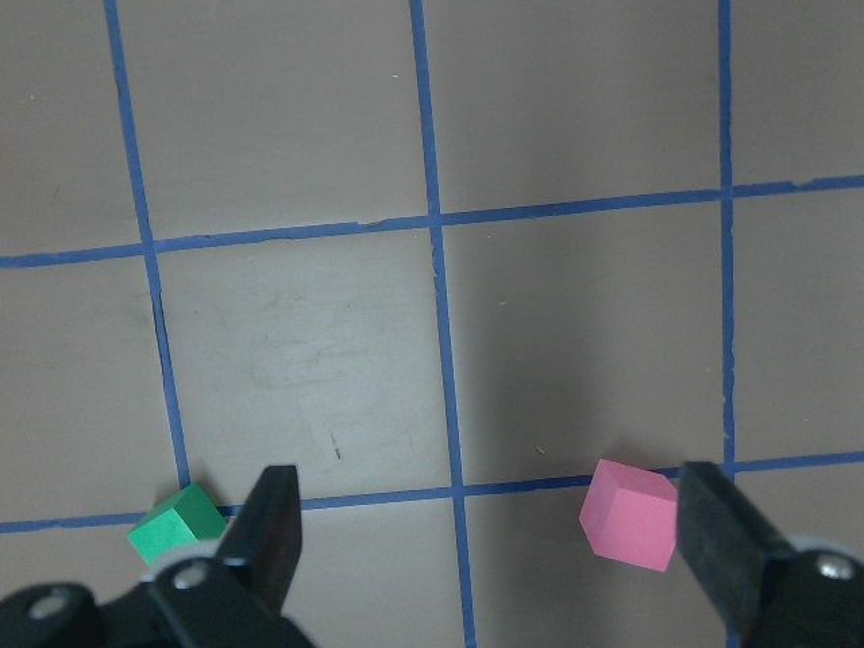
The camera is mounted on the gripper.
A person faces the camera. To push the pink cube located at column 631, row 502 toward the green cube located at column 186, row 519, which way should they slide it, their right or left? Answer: right
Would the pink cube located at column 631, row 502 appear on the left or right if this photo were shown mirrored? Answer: left
